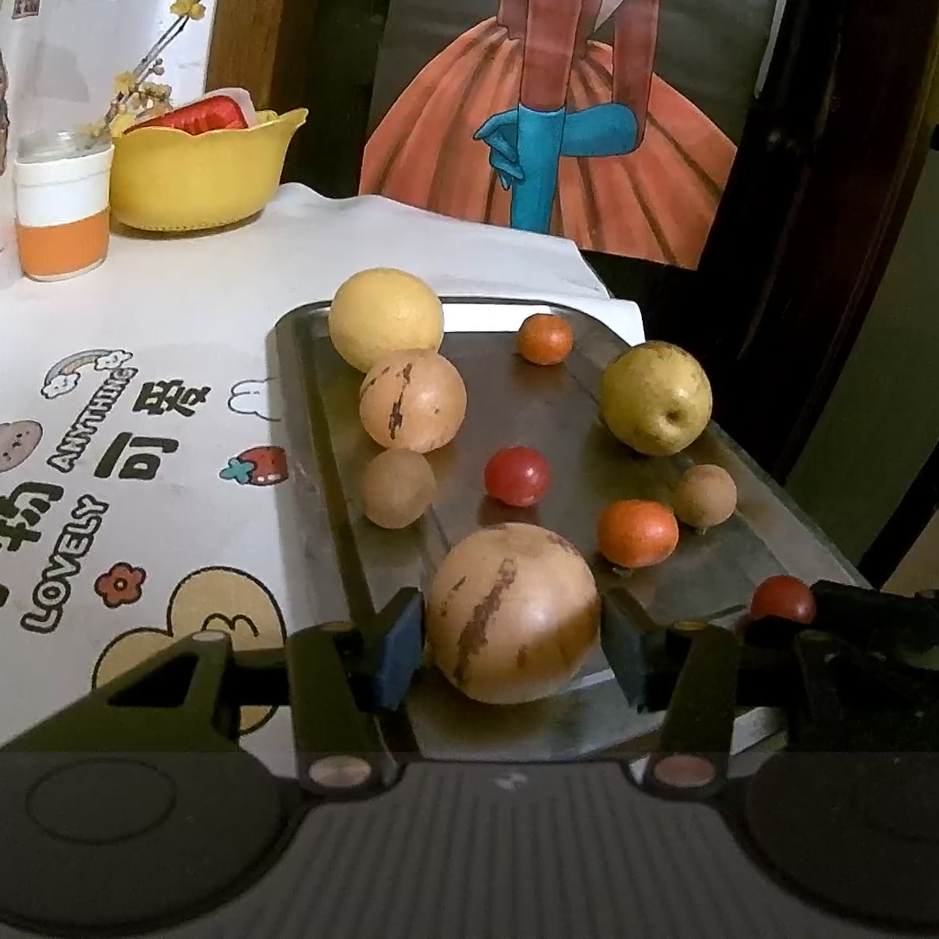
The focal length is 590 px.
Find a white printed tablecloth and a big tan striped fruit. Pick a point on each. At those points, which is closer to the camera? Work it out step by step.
White printed tablecloth: pixel (112, 337), depth ≈ 27.8 cm
Big tan striped fruit: pixel (512, 611), depth ≈ 14.3 cm
Depths: 14.3 < 27.8
Answer: big tan striped fruit
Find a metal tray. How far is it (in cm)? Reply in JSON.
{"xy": [318, 417], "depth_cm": 24.7}
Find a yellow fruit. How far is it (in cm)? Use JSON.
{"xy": [387, 319], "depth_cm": 26.6}
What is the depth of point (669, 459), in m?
0.279
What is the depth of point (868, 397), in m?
0.734
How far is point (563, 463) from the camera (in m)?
0.263
